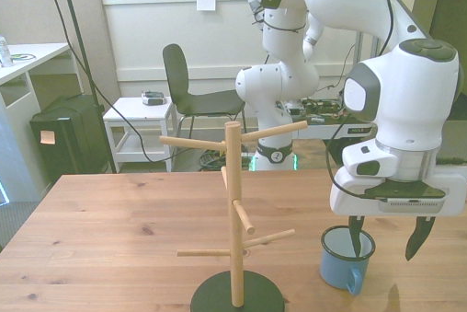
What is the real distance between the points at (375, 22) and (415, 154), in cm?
29.3
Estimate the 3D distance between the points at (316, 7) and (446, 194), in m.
0.40
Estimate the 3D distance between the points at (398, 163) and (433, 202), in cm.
10.7
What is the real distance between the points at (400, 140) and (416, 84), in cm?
7.6
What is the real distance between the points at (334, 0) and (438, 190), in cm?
36.7
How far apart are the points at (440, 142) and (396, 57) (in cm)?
13.2
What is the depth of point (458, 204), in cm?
55.2
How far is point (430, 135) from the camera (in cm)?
48.5
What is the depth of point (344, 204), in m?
0.58
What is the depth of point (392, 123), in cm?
49.9
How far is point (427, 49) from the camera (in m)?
0.45
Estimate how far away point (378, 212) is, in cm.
57.6
